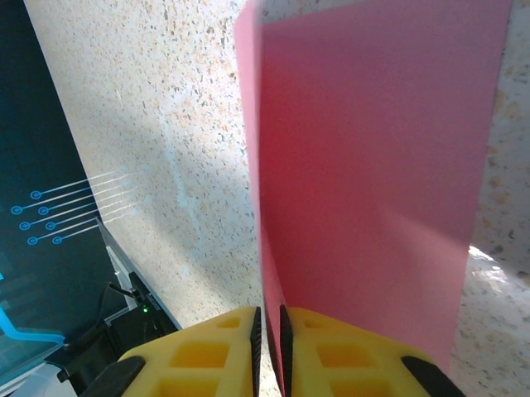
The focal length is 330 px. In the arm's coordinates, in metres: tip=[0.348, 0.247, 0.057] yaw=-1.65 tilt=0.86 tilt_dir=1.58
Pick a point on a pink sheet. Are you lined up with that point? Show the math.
Pink sheet: at (368, 94)
Going straight down, the gripper lands at: (370, 250)
Gap right in the image ≈ -0.009 m
Gap up in the image ≈ 0.055 m
Image right, in the arm's axes = (cos(yaw), sin(yaw)) = (cos(-1.65), sin(-1.65)) = (-0.079, -0.997)
Image up, in the arm's axes = (-sin(yaw), cos(yaw)) = (0.997, -0.079)
Move = gap right × image right + gap up × image up = -0.009 × (-0.079, -0.997) + 0.055 × (0.997, -0.079) = (0.056, 0.005) m
Goal = tip + move = (0.348, 0.247) + (0.056, 0.005) = (0.404, 0.252) m
Distance to move = √(0.056² + 0.005²) = 0.056 m
Lined up (within 0.02 m)? 0.056 ≥ 0.02, so no
